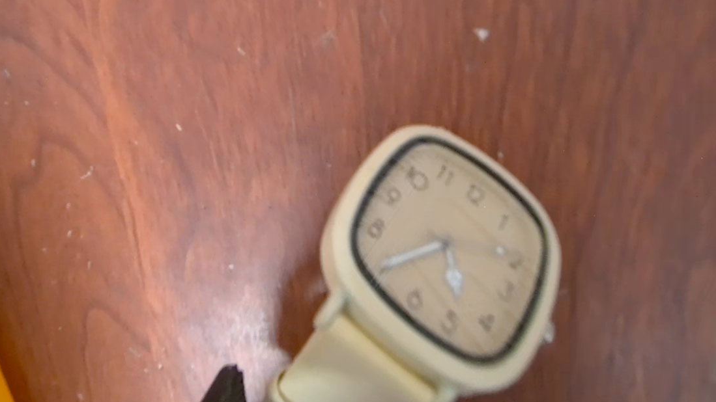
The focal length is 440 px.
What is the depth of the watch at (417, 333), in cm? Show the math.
Actual size ≈ 2.8 cm
Edge pixels: (326, 299), (522, 373)
Size in the image = √((522 - 326)² + (373 - 299)²) = 210 px
Distance = focal length · actual size / size in the image = 440 · 2.8 / 210 = 5.9 cm
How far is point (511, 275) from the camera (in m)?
0.064
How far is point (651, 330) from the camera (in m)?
0.077
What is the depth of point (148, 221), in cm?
10.7
